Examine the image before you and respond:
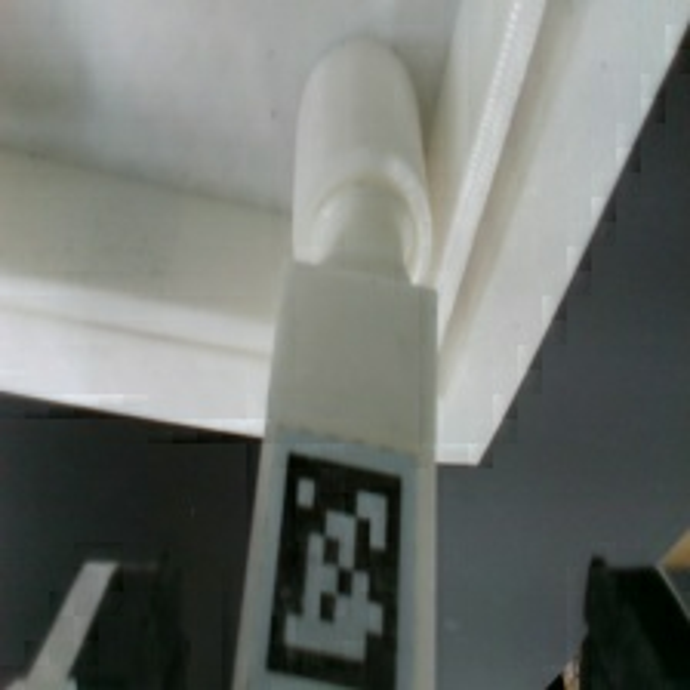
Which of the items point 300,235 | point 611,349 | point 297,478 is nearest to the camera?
point 297,478

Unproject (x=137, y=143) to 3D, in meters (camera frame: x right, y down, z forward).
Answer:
(-0.056, -0.029, 0.129)

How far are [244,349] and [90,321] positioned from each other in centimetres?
3.7

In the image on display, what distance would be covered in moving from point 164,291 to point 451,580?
0.619 ft

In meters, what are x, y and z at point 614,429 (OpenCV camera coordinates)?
(0.111, 0.021, 0.205)

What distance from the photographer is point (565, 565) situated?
257 mm

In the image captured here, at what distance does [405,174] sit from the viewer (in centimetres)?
10.7

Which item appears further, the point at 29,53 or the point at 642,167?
the point at 642,167

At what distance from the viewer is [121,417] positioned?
18.9 cm

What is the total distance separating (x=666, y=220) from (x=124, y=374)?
6.47 inches

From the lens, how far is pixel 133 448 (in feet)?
0.648

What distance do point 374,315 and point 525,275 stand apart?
50 mm

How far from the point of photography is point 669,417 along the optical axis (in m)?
0.203

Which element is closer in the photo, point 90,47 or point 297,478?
point 297,478

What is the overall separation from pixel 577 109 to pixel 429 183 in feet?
0.126

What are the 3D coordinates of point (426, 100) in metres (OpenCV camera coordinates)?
(0.020, -0.035, 0.128)

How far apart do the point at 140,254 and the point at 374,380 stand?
0.070 meters

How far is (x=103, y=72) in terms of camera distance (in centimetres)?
12.1

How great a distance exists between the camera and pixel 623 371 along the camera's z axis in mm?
188

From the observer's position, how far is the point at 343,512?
0.262 feet

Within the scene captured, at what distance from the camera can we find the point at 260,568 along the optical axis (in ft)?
0.252

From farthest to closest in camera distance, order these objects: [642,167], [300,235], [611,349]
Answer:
[611,349], [642,167], [300,235]

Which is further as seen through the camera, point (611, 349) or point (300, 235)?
point (611, 349)
